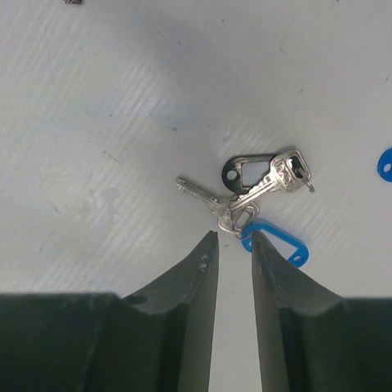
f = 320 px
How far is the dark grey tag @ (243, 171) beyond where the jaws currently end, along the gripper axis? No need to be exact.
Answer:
about 0.05 m
